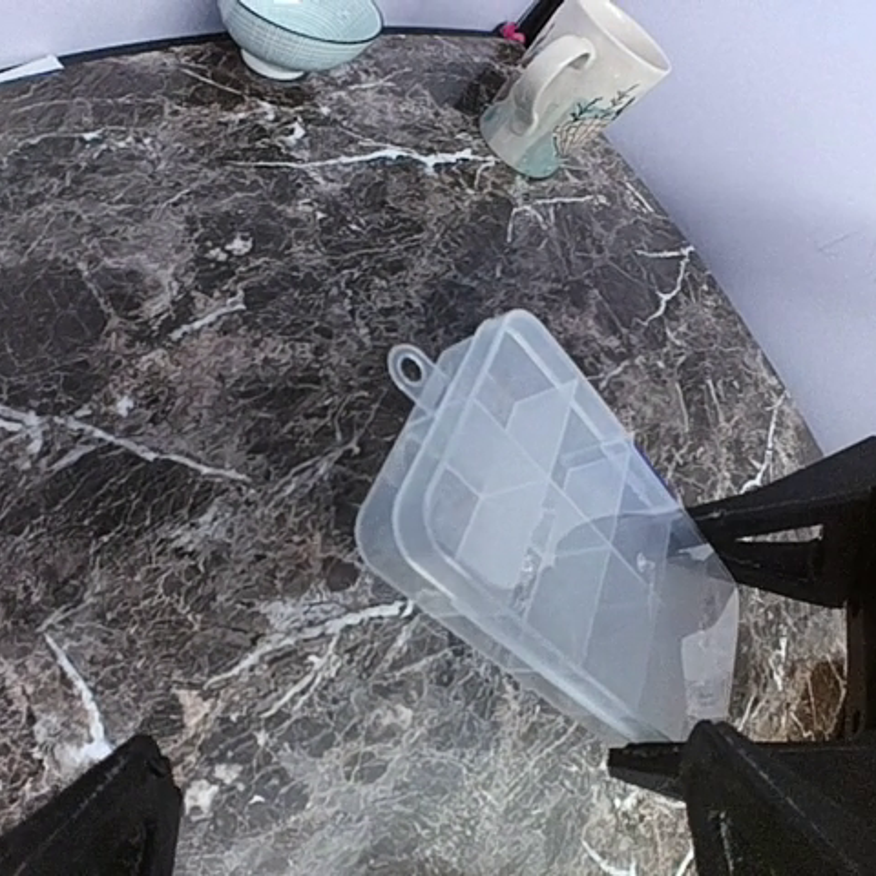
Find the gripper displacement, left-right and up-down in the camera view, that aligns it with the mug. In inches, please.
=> right by 4.4; up by 6.8
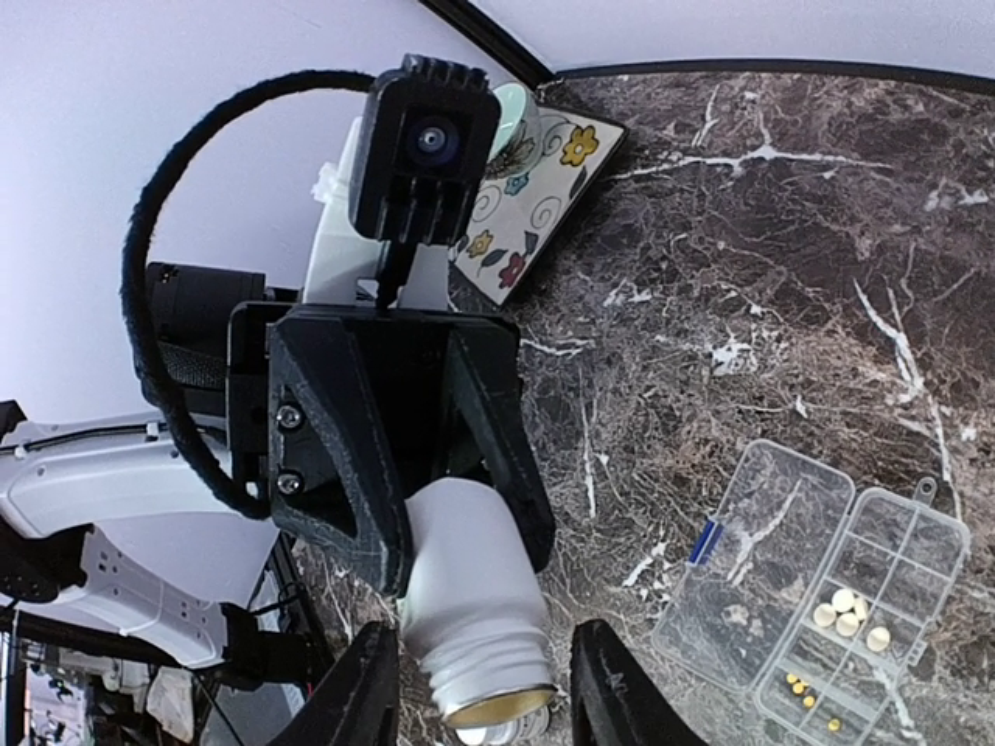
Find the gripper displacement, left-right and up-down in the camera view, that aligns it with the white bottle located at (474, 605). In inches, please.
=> left by 0.1; up by 0.5
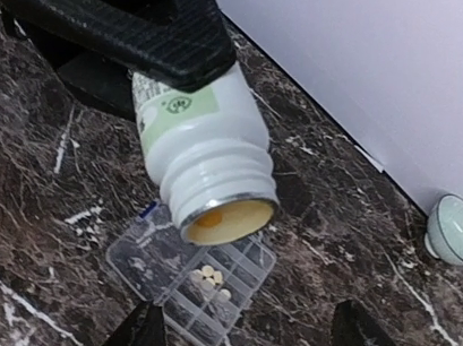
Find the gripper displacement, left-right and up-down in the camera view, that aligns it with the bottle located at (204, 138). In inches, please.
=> left by 0.4; up by 2.0
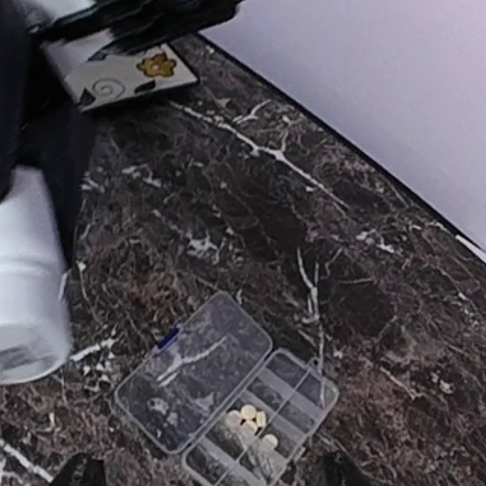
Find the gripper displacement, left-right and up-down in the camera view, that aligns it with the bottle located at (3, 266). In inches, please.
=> left by 1.7; up by 1.3
